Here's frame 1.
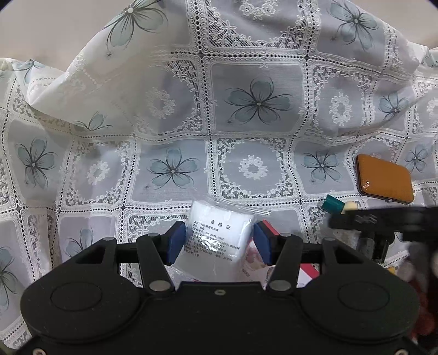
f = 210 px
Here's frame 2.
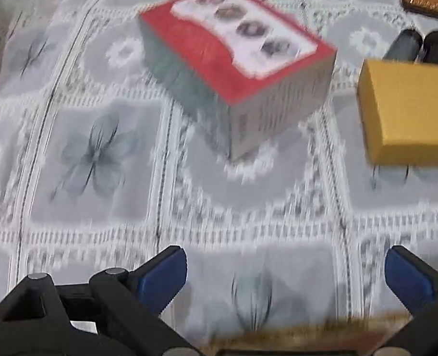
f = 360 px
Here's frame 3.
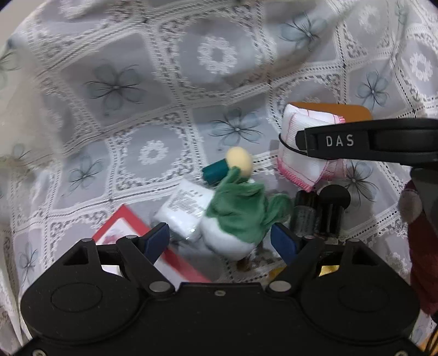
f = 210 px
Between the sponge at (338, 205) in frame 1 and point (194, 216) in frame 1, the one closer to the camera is point (194, 216) in frame 1.
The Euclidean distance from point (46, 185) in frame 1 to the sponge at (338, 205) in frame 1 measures 16.0 inches.
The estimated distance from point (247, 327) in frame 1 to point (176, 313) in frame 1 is 0.8 inches.
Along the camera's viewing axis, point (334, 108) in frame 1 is 8.8 inches out.
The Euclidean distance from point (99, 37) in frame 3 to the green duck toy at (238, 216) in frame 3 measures 8.5 inches.
